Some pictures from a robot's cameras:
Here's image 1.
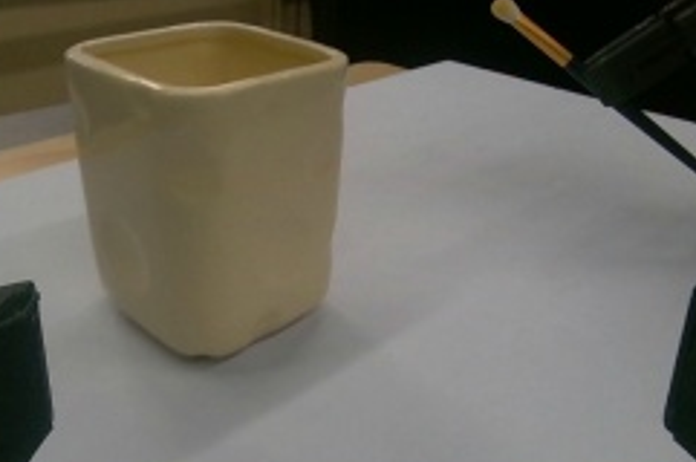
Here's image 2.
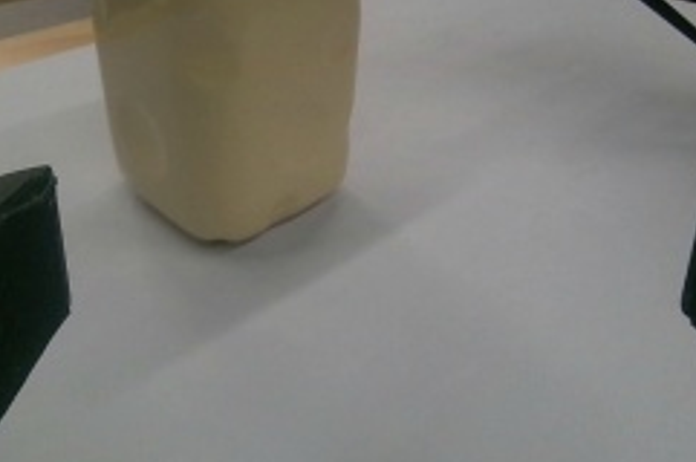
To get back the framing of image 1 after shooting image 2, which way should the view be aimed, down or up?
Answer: Up.
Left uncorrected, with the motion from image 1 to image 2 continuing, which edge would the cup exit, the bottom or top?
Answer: Top.
